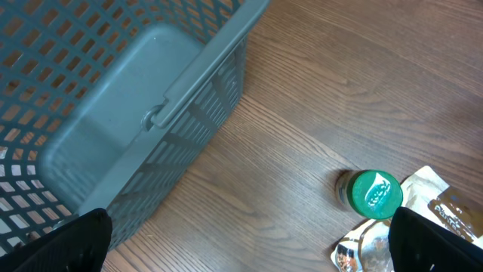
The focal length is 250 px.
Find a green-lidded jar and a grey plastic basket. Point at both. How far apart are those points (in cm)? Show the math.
Green-lidded jar: at (367, 188), depth: about 32.3 cm
Grey plastic basket: at (121, 69), depth: about 44.5 cm
Offset across the image: about 43.2 cm
Depth offset = 44.5 - 32.3 = 12.2 cm
Distance = sqrt(offset across the image^2 + depth offset^2) = sqrt(43.2^2 + 12.2^2) = 44.9 cm
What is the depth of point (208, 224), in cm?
42.0
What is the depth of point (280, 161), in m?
0.427
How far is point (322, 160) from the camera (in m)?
0.420
